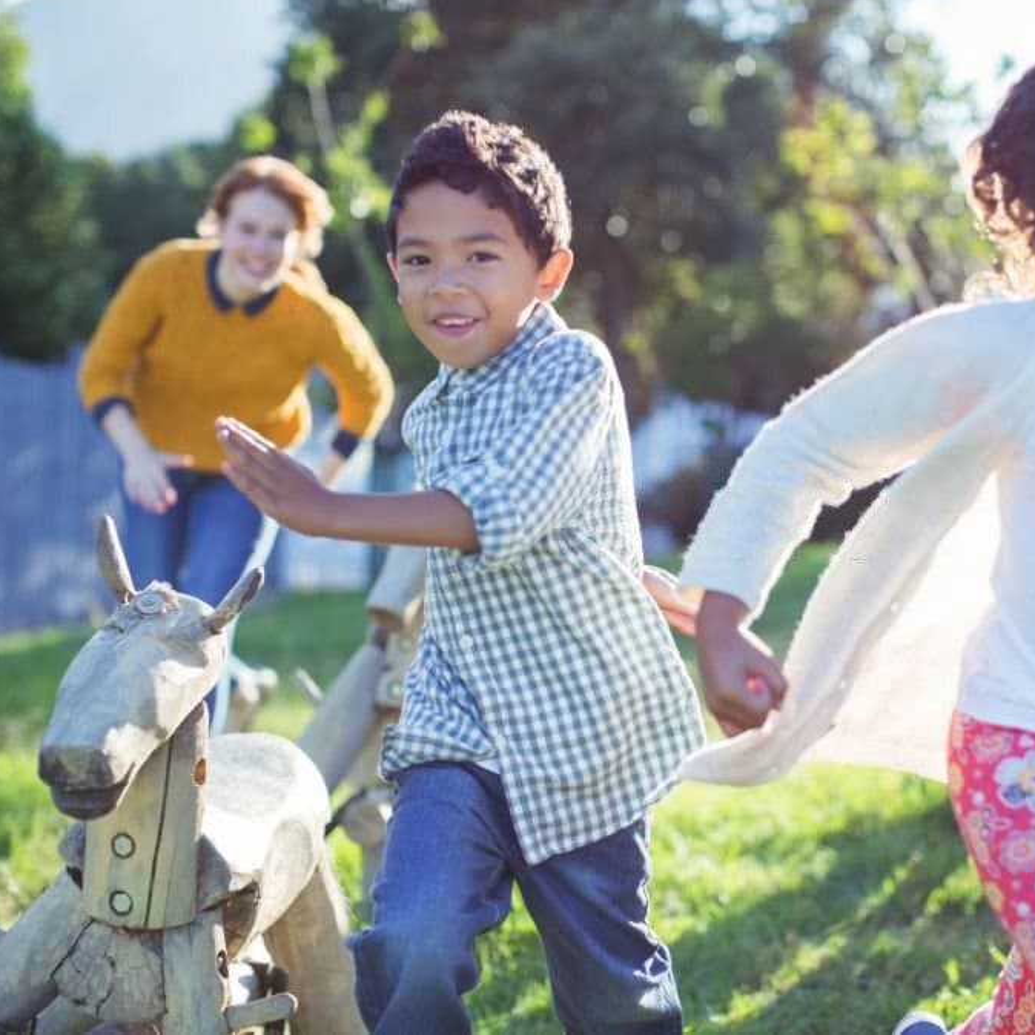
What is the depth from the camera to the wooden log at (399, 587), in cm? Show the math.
Edge pixels: (417, 547), (384, 622)
Actual size across the line of sight ≈ 22.5 cm
Size in pixels = √((417 - 384)² + (622 - 547)²) = 82 px
Focal length ≈ 1820 px
Distance = focal length · actual size / size in pixels = 1820 · 22.5 / 82 = 499.4 cm
